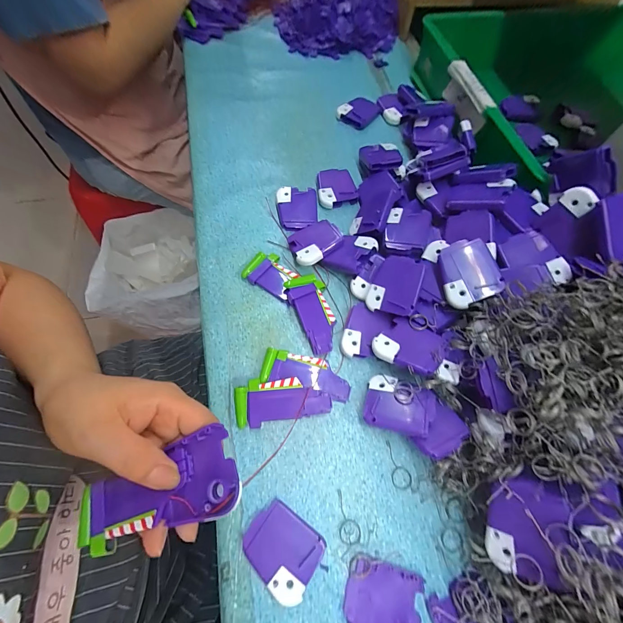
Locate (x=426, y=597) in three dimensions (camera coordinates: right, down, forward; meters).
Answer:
(0.092, 0.229, 0.246)

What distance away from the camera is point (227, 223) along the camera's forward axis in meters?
0.391

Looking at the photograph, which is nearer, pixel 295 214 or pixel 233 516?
pixel 233 516

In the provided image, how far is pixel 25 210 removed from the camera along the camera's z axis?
126.0 cm

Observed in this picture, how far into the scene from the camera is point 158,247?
2.672ft

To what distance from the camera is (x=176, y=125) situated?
0.657 m

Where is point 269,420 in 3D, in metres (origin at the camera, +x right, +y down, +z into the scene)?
(-0.040, 0.104, 0.293)

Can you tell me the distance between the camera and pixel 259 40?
0.581 meters

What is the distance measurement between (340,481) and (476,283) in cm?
22.3

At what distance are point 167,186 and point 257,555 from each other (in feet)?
2.337

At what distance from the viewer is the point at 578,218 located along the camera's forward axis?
29.1cm

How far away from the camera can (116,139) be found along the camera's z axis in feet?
2.039

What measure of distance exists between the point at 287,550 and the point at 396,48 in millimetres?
730

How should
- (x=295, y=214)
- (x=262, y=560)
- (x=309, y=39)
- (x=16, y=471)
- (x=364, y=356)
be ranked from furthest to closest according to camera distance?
(x=309, y=39), (x=295, y=214), (x=364, y=356), (x=262, y=560), (x=16, y=471)

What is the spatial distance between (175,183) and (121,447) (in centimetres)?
65.2

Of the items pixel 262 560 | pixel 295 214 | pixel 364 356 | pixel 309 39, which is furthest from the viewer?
pixel 309 39

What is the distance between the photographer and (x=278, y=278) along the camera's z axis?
0.354m

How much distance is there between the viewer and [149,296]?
694 mm

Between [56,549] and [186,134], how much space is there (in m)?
0.719

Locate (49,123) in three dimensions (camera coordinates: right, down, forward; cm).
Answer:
(-55.6, -40.0, 65.2)

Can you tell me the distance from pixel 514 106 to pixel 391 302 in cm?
42.3

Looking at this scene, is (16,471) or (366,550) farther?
(366,550)
